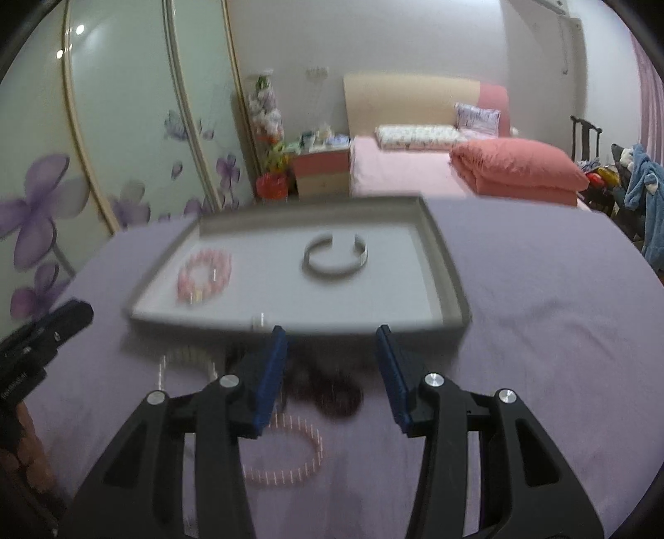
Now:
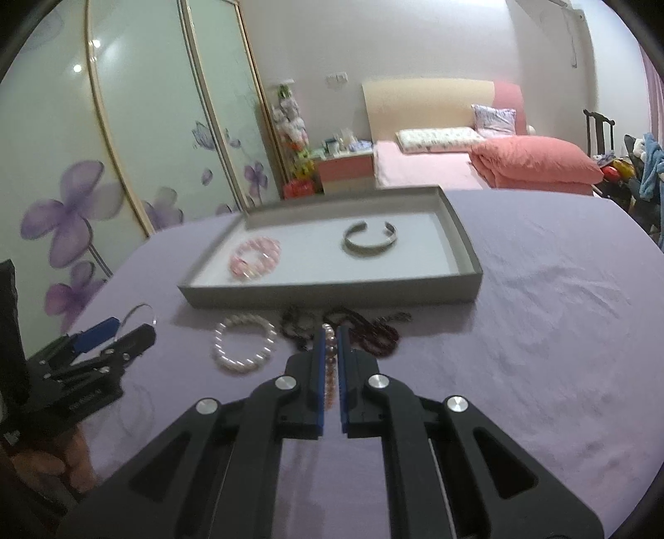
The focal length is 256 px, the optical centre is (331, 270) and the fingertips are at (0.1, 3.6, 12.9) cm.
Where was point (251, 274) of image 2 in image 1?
[198, 297]
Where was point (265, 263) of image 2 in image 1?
[214, 284]
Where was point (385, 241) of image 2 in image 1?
[353, 262]
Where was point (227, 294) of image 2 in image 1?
[170, 324]
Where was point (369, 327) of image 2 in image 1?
[327, 382]
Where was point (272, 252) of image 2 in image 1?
[223, 269]
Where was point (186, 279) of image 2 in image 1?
[131, 299]
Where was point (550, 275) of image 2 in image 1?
[546, 310]
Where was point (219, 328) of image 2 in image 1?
[163, 362]
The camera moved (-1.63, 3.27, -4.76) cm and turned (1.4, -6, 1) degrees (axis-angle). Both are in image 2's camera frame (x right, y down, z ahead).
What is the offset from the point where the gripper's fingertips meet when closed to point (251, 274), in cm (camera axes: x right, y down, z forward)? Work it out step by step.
Same point in image 1: (198, 297)
Lens distortion: too large to triangulate
Estimated depth ≈ 30.4 cm
Right of the camera ≈ -9.8 cm
Down from the camera ≈ 0.5 cm
Offset = (right, down, depth) - fingertips = (-9.8, 0.5, 30.4) - (0.1, 3.6, 12.9) = (-9.9, -3.1, 17.5) cm
Would the fingertips close on that exact spot? no
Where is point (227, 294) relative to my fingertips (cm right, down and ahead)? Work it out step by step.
Same point in image 1: (170, 324)
Lens distortion: too large to triangulate
Estimated depth ≈ 25.2 cm
Right of the camera ≈ -10.9 cm
Down from the camera ≈ 2.5 cm
Offset = (right, down, depth) - fingertips = (-10.9, 2.5, 25.2) - (0.1, 3.6, 12.9) = (-11.0, -1.1, 12.3) cm
Would the fingertips close on that exact spot? no
